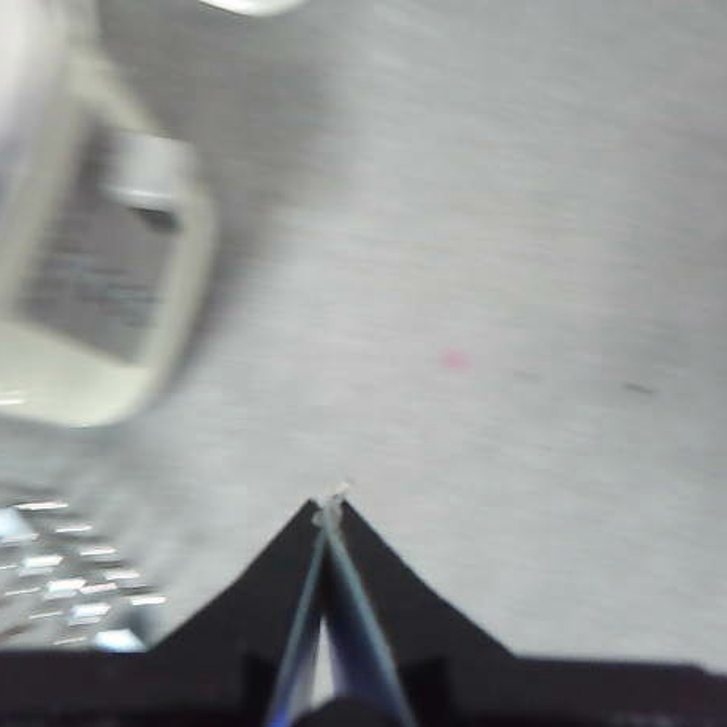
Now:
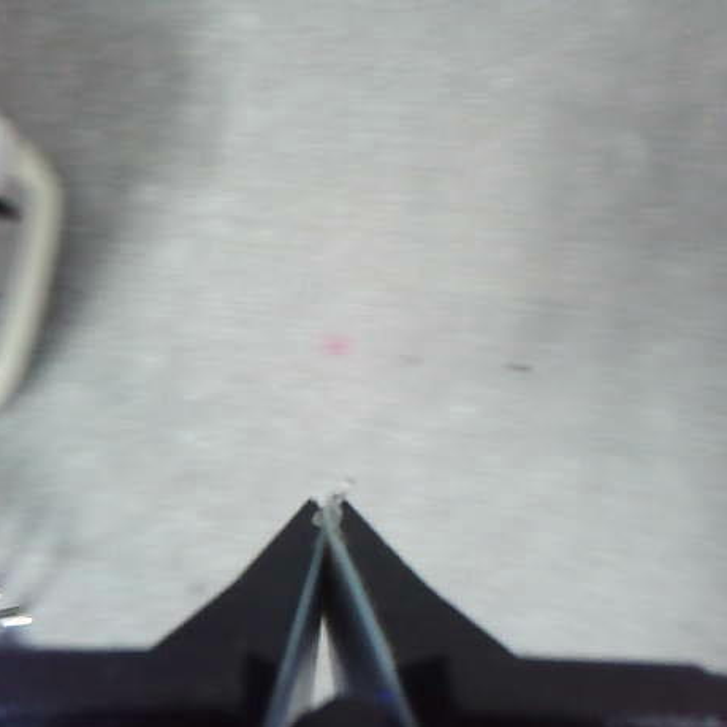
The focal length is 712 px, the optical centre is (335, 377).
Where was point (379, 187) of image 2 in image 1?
[502, 212]
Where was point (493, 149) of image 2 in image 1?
[618, 176]
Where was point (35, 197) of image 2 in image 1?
[192, 216]
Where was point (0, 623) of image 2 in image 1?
[132, 601]
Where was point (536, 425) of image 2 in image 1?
[655, 446]
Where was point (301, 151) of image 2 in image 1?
[429, 178]
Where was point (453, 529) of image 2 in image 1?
[566, 545]
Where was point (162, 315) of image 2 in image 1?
[293, 327]
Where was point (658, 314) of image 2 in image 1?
out of view
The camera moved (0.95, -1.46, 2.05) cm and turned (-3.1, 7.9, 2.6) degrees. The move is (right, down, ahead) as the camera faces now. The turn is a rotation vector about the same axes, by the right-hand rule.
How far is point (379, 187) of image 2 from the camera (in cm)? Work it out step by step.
In image 1: (502, 212)
Lens distortion: small
Without the rotation = (502, 212) rotated by (3.1, -7.9, -2.6) degrees = (394, 170)
Parallax in y = 170 - 187 = -17 px
Pixels from centre = 170 - 377 = -207 px
Depth = (focal length · move down - pixels from centre · move ahead) / parallax = (712 · (-1.46) - (-207) · 2.05) / (-17) = (-1039.52 - (-424.35)) / (-17) = -615.17 / (-17) = 36.2 cm
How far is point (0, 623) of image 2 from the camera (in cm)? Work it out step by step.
In image 1: (132, 601)
Lens distortion: small
Without the rotation = (132, 601) rotated by (3.1, -7.9, -2.6) degrees = (35, 581)
Parallax in y = 581 - 623 = -42 px
Pixels from centre = 581 - 377 = 204 px
Depth = (focal length · move down - pixels from centre · move ahead) / parallax = (712 · (-1.46) - 204 · 2.05) / (-42) = (-1039.52 - 418.2) / (-42) = -1457.72 / (-42) = 34.7 cm
